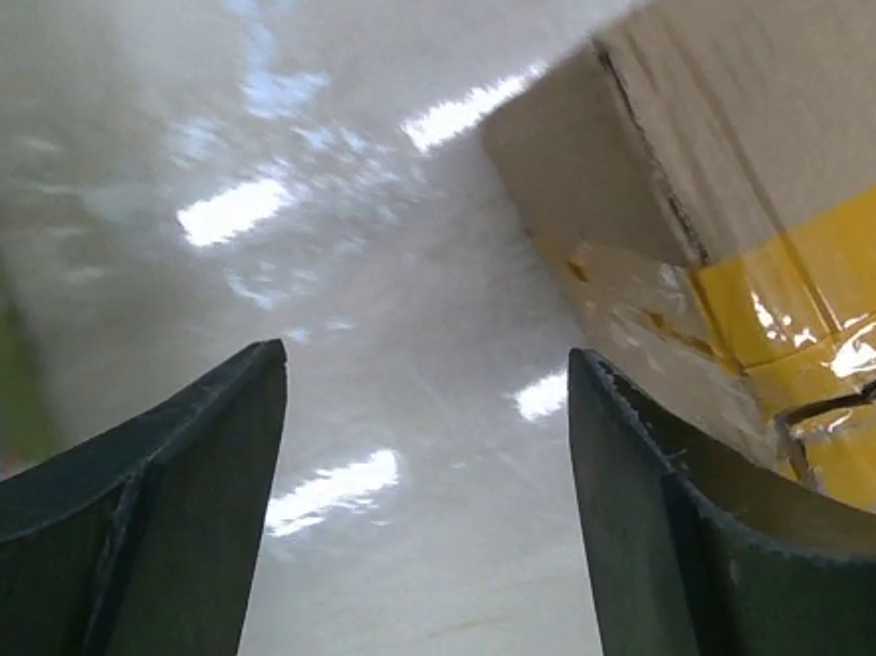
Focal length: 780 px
Q: What is the separation between the fingertips and the box at (843, 125)? (Unit: meters)
A: 0.087m.
